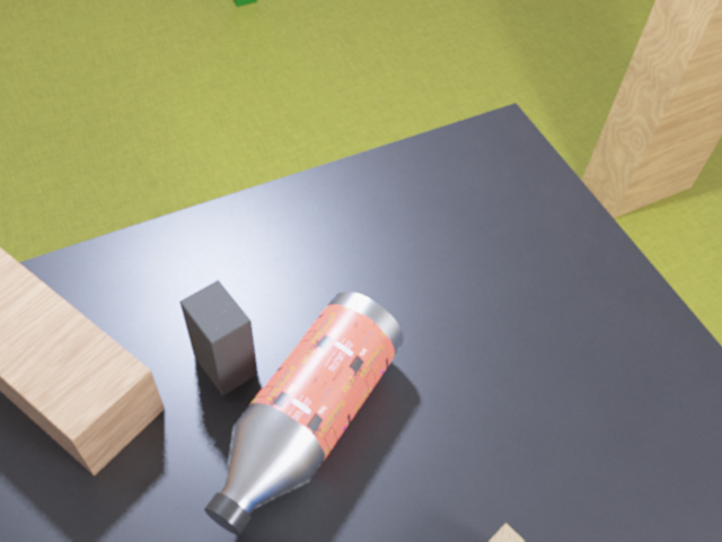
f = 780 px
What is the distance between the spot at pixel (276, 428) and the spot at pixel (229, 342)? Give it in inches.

3.0 inches

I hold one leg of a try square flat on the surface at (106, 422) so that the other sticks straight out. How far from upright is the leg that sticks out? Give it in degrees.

90 degrees

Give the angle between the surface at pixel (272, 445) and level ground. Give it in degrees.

30 degrees

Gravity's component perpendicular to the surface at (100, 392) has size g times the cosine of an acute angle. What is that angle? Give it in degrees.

0 degrees

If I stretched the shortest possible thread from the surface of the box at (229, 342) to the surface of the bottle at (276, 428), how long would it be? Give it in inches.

1.0 inches

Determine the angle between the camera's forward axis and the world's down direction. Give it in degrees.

35 degrees

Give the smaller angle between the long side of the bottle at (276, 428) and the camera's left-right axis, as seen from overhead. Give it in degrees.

58 degrees

